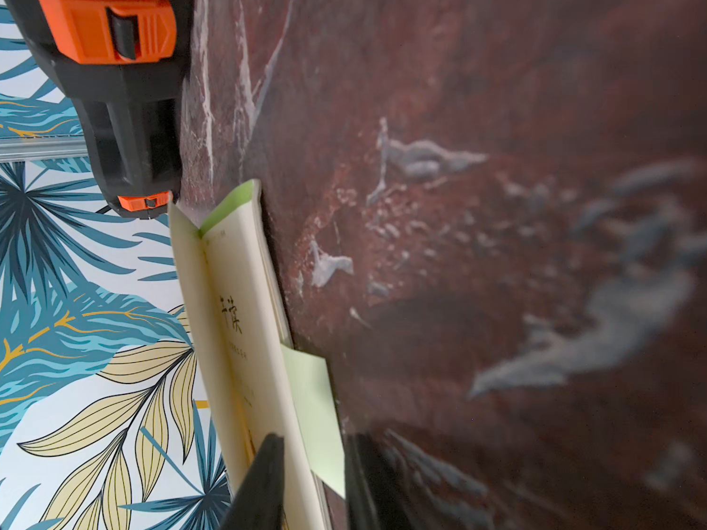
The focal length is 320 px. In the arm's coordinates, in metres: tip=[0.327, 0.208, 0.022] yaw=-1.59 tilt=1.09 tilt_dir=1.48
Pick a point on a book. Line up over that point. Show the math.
Book: at (249, 287)
Where the gripper would land: (351, 432)
Gap right in the image ≈ -0.062 m
Gap up in the image ≈ 0.024 m
Image right, in the arm's axes = (cos(yaw), sin(yaw)) = (cos(-1.59), sin(-1.59)) = (-0.019, -1.000)
Image up, in the arm's axes = (-sin(yaw), cos(yaw)) = (1.000, -0.019)
Move = gap right × image right + gap up × image up = -0.062 × (-0.019, -1.000) + 0.024 × (1.000, -0.019) = (0.025, 0.062) m
Goal = tip + move = (0.327, 0.208) + (0.025, 0.062) = (0.352, 0.270) m
Distance to move = √(0.025² + 0.062²) = 0.067 m
Lined up already (within 0.02 m)? 0.067 ≥ 0.02, so no
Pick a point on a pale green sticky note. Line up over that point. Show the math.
Pale green sticky note: at (308, 377)
Where the gripper would land: (351, 432)
Gap right in the image ≈ -0.023 m
Gap up in the image ≈ 0.005 m
Image right, in the arm's axes = (cos(yaw), sin(yaw)) = (cos(-1.59), sin(-1.59)) = (-0.019, -1.000)
Image up, in the arm's axes = (-sin(yaw), cos(yaw)) = (1.000, -0.019)
Move = gap right × image right + gap up × image up = -0.023 × (-0.019, -1.000) + 0.005 × (1.000, -0.019) = (0.005, 0.023) m
Goal = tip + move = (0.327, 0.208) + (0.005, 0.023) = (0.332, 0.231) m
Distance to move = √(0.005² + 0.023²) = 0.024 m
Lined up already (within 0.02 m)? 0.024 ≥ 0.02, so no
